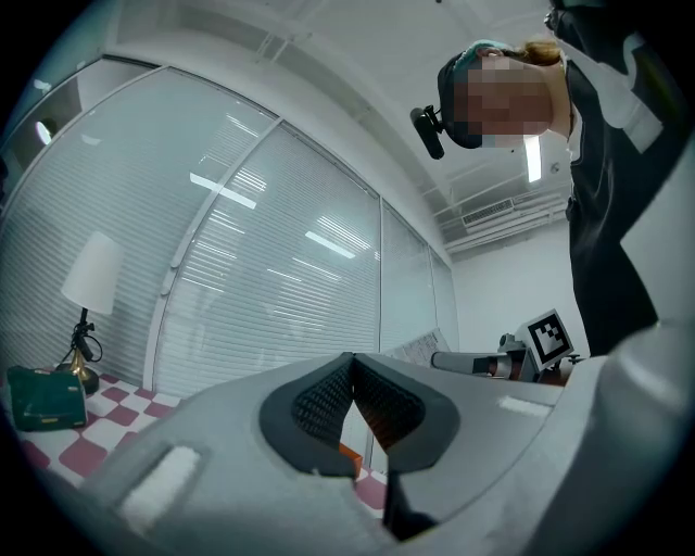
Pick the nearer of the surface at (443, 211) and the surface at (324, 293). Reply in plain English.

Out of the surface at (443, 211) and the surface at (324, 293), closest to the camera is the surface at (324, 293).

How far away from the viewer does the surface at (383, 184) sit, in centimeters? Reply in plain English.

The distance between the lens and the surface at (383, 184) is 165cm.

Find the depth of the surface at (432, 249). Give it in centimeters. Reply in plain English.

From the lens, the surface at (432, 249) is about 225cm away.

